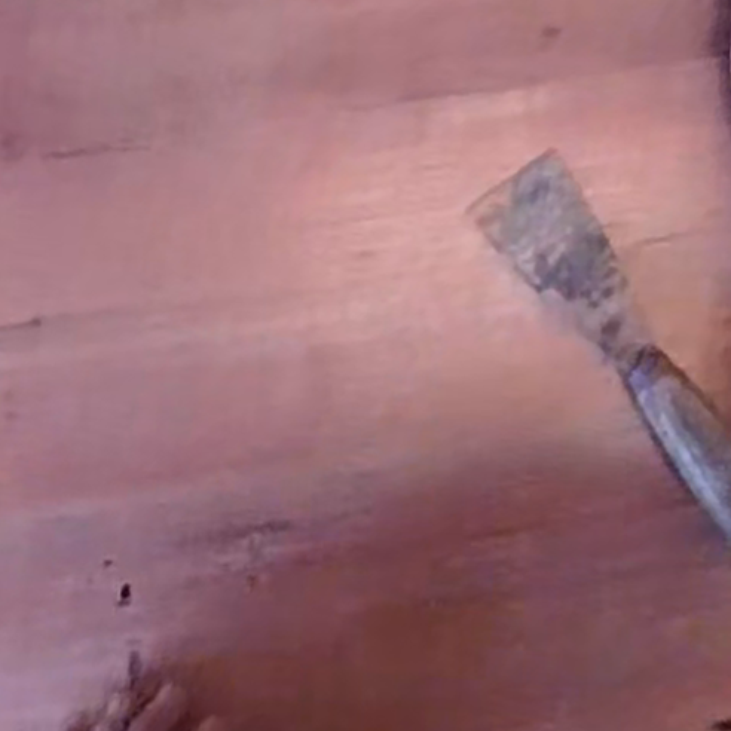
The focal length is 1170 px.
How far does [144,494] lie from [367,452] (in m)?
0.093

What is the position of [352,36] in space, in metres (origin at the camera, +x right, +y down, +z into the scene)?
(-0.005, -0.141, 0.500)

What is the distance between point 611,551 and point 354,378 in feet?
0.428

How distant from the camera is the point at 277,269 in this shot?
0.491 metres

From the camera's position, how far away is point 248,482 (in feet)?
1.591

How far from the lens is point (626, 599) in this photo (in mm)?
498

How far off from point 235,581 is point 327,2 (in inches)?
9.75

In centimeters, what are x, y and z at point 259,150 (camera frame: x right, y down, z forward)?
(-4.5, -9.1, 49.5)

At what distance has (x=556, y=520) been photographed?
1.625 ft

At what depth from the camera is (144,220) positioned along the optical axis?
494 millimetres

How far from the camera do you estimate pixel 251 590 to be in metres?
0.483

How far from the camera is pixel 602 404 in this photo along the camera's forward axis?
49.3 cm

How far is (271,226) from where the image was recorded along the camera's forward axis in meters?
0.492

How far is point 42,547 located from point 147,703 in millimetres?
78

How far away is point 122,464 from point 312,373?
3.41 inches

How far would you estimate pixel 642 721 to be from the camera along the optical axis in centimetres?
49.8

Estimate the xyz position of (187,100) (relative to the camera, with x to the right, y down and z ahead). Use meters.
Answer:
(-0.076, -0.113, 0.498)

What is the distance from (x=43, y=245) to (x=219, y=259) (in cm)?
7.4
